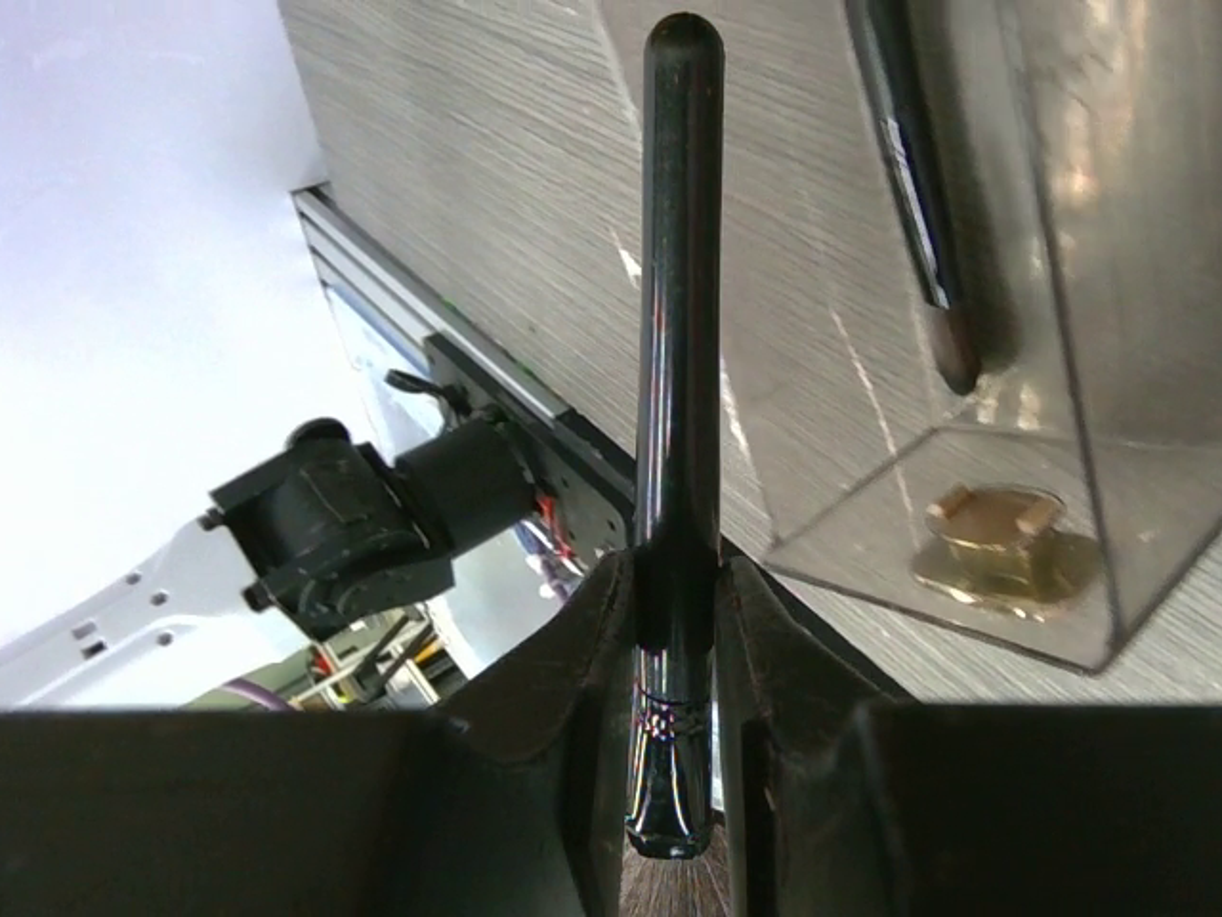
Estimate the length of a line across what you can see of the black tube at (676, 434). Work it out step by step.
True size ≈ 1.3 cm
Edge pixels: (638, 434), (718, 436)
Size in pixels = √((718 - 638)² + (436 - 434)²) = 80 px
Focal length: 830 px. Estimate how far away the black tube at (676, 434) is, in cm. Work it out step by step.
Depth = focal length × true size / size in pixels = 830 × 1.3 / 80 = 13.5 cm
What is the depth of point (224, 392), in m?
0.644
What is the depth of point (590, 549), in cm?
42.6
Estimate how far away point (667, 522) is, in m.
0.131
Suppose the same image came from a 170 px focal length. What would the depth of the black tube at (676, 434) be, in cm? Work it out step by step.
Depth = focal length × true size / size in pixels = 170 × 1.3 / 80 = 2.8 cm
